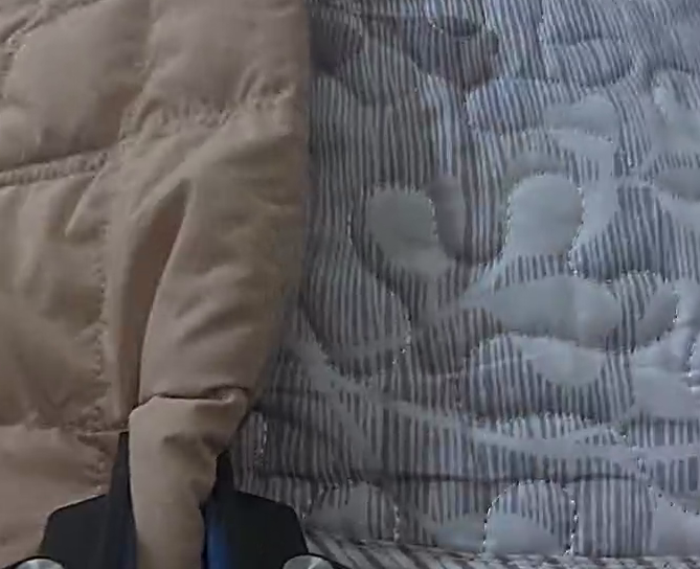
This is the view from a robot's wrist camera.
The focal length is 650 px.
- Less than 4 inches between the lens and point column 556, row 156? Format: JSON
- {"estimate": false}
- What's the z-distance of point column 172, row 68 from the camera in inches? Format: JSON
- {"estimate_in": 5.7}
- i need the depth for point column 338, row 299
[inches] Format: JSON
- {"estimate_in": 4.9}
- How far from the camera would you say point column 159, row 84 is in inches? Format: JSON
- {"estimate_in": 5.6}
